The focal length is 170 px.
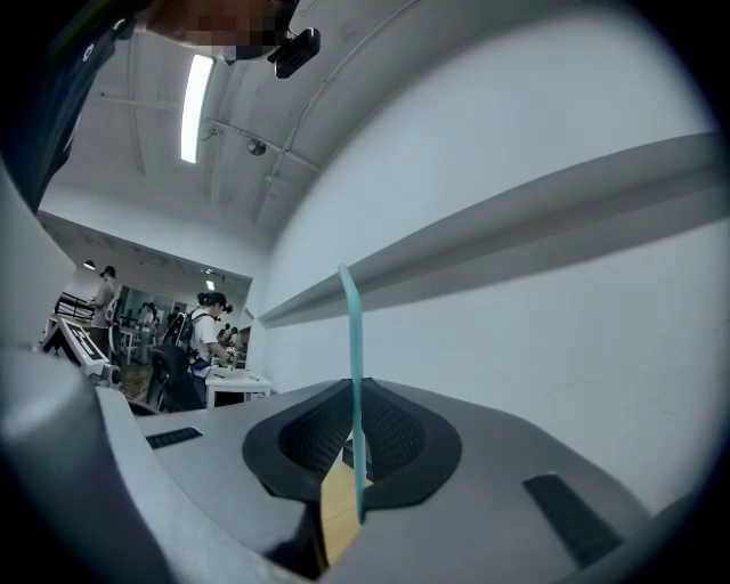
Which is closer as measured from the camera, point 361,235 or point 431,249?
point 431,249

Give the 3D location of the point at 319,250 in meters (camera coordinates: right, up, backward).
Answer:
(-0.266, 0.252, -0.997)

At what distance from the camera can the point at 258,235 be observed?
102.20 inches

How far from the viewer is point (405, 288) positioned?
67.2 cm

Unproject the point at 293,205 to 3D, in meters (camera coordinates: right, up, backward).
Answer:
(-1.031, 1.265, -2.263)

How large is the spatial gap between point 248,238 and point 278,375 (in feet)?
7.310

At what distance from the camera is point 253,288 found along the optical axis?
2.426 meters

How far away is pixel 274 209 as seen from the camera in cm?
234.2

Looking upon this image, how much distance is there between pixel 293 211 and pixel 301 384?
6.784 feet

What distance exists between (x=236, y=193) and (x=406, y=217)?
2969 mm

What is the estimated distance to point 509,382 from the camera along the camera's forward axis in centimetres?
33.3

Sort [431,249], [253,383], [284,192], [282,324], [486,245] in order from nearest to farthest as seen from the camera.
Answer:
[486,245], [431,249], [253,383], [282,324], [284,192]

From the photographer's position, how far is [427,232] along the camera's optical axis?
47.9cm

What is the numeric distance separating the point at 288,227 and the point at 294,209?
0.267 metres

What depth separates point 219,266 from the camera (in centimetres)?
210.5

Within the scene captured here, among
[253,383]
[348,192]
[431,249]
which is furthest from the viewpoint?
[253,383]

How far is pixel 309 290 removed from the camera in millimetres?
1015

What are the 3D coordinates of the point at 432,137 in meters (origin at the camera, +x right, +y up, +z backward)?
(0.261, 0.594, -0.503)

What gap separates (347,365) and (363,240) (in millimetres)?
590

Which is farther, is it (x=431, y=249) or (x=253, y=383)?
(x=253, y=383)

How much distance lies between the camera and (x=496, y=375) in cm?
36.2

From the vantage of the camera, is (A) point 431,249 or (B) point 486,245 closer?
(B) point 486,245

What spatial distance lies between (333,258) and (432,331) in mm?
559
